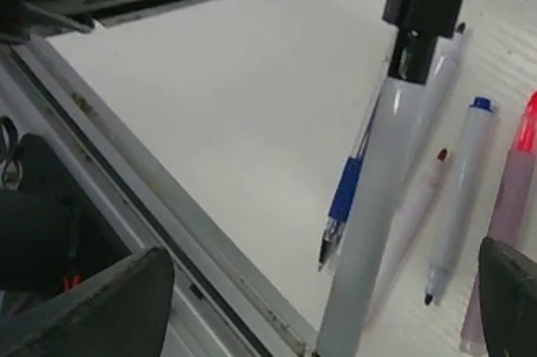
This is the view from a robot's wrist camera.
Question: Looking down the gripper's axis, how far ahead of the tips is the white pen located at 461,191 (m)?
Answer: 0.083 meters

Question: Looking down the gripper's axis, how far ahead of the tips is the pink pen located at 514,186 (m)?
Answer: 0.076 meters

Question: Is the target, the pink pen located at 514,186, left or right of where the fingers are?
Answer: right

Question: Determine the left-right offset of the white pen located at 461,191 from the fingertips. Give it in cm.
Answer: 5.3 centimeters to the right

